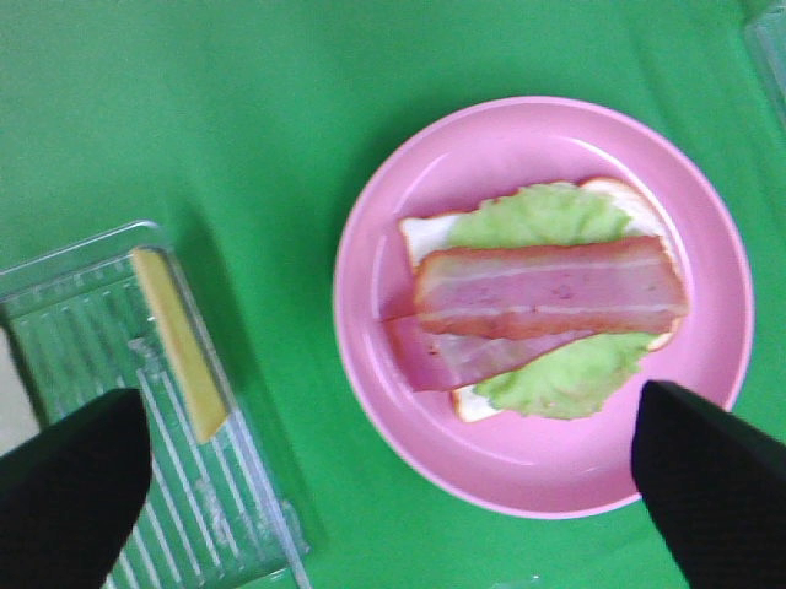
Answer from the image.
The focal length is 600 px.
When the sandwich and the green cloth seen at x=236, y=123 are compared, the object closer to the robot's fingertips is the sandwich.
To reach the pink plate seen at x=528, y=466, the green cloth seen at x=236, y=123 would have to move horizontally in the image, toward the right.
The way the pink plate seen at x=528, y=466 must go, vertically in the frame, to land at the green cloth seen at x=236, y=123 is up.
